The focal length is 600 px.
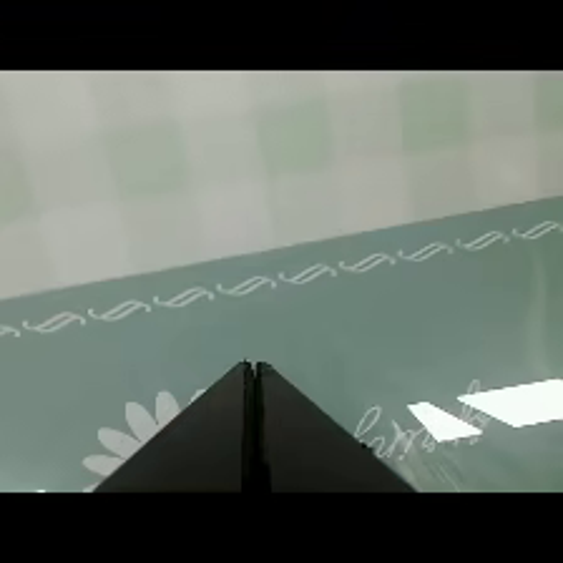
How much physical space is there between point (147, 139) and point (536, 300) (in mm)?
253

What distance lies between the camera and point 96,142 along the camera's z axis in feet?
1.036

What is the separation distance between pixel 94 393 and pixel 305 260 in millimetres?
142

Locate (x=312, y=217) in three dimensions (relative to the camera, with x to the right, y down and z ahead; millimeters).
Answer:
(29, -42, 342)

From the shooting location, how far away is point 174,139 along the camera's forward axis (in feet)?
1.056

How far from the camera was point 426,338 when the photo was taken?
1.207ft

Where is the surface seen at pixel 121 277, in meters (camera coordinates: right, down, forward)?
(-0.077, -0.007, 0.332)

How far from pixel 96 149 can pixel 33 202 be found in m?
0.043

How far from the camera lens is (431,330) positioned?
1.205 feet

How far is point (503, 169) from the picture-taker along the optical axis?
1.164ft

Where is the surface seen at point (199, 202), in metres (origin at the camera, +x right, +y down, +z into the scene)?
(-0.034, -0.049, 0.330)

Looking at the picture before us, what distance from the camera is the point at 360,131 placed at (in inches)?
13.27

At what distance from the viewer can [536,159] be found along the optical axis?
0.357 meters

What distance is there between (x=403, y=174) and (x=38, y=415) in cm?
24.8

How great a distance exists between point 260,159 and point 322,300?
0.088 metres

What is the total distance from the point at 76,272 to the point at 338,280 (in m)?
0.147

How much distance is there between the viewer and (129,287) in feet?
1.094

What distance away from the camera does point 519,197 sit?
36.0 cm
